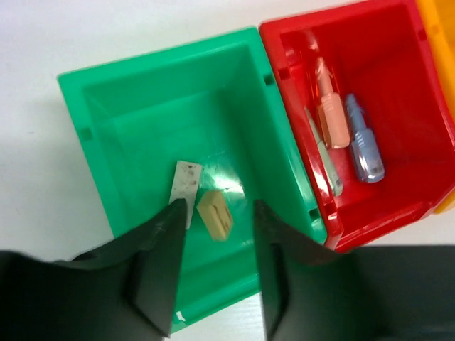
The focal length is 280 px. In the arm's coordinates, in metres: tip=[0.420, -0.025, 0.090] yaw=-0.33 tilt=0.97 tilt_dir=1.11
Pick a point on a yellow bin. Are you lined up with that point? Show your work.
Yellow bin: at (438, 12)
Where the gripper would land if it went straight down: (207, 202)
Error right in the picture ~ 0.156 m
Error up in the picture ~ 0.132 m
Picture right, in the arm's axes = (cos(yaw), sin(yaw)) = (cos(-0.33), sin(-0.33)) = (0.946, -0.324)
Picture up, in the arm's axes = (-sin(yaw), cos(yaw)) = (0.324, 0.946)
Move = error right * picture right + error up * picture up = 0.156 * (0.946, -0.324) + 0.132 * (0.324, 0.946) = (0.190, 0.074) m
Goal = tip + move = (0.420, -0.025) + (0.190, 0.074) = (0.610, 0.049) m
Distance to move = sqrt(0.190**2 + 0.074**2) = 0.204 m
Lined up (within 0.02 m)? 0.204 >= 0.02, so no
